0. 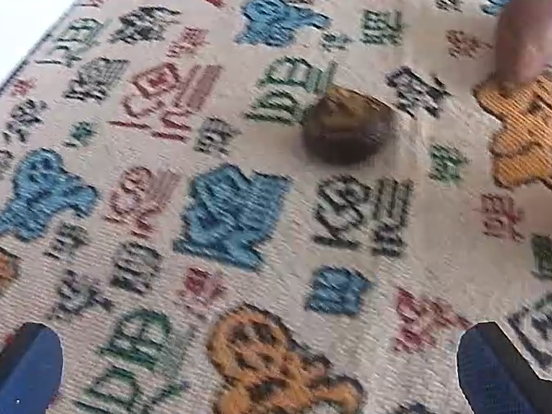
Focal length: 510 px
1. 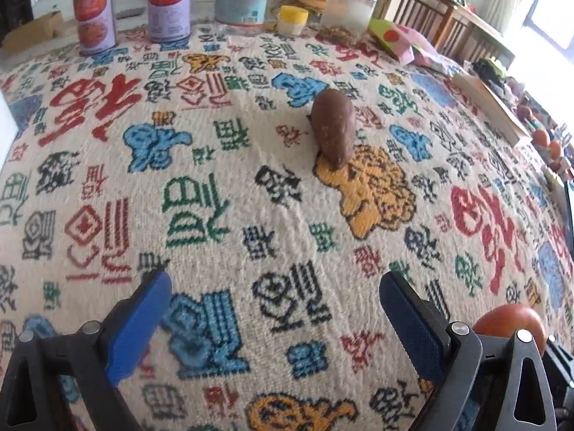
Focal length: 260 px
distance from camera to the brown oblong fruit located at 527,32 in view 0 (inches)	8.8
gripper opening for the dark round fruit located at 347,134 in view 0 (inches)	1.5
